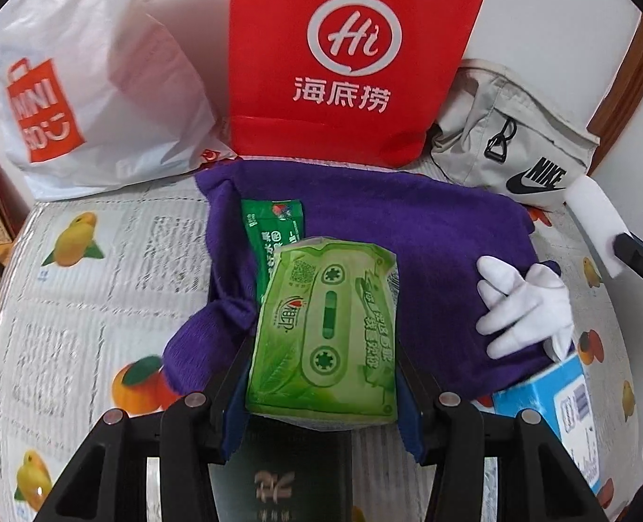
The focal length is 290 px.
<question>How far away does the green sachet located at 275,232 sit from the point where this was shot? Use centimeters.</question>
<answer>The green sachet located at 275,232 sits about 24.6 cm away.</answer>
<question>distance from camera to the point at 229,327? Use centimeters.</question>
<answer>17.7 cm or so.</answer>
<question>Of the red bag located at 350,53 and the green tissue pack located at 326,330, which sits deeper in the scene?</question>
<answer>It would be the red bag.</answer>
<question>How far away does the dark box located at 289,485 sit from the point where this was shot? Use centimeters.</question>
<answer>It's about 10.4 cm away.</answer>
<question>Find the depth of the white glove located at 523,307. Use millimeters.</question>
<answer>The white glove located at 523,307 sits about 187 mm away.</answer>
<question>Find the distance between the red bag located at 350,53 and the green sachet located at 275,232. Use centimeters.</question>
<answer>That's roughly 18.2 cm.</answer>
